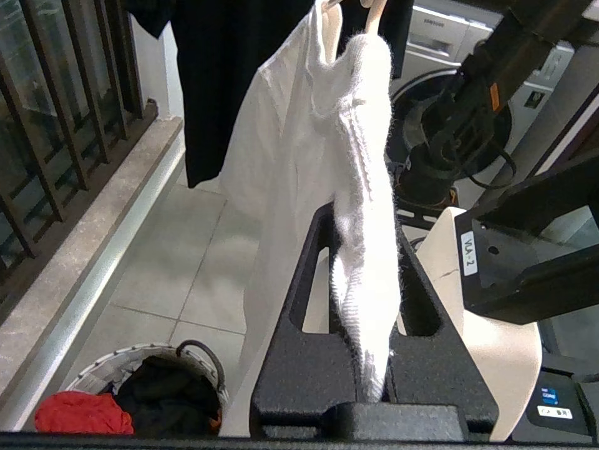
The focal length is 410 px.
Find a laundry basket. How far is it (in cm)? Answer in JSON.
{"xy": [112, 369], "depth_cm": 89.1}
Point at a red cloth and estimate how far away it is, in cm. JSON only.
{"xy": [75, 411], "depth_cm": 76.4}
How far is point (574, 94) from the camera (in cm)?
132.3
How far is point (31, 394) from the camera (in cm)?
98.5
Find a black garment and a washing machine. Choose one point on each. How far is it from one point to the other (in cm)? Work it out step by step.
Black garment: at (167, 397), depth ~ 86.8 cm
Washing machine: at (453, 25), depth ~ 123.4 cm
Difference in the image plane ~ 123.5 cm
Depth difference = 123.4 - 86.8 = 36.6 cm
Straight-line distance = sqrt(difference in the image plane**2 + depth difference**2) = sqrt(123.5**2 + 36.6**2) = 128.8 cm
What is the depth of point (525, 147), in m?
1.527
